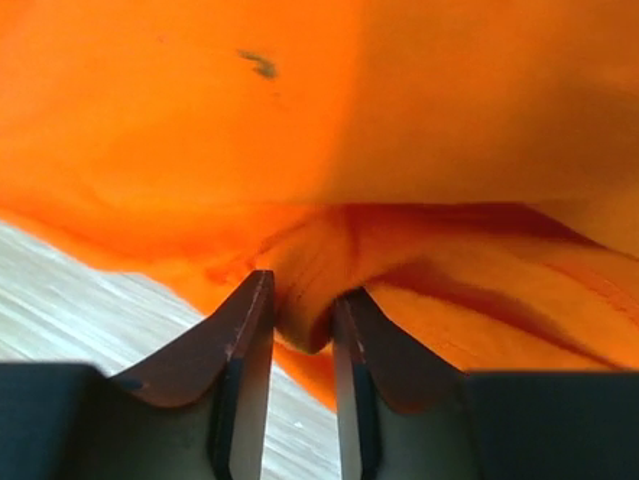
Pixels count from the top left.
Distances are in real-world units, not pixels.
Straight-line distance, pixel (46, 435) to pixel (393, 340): 69 millimetres.
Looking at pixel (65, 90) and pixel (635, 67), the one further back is pixel (65, 90).
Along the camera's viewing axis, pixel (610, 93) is 107 millimetres out.
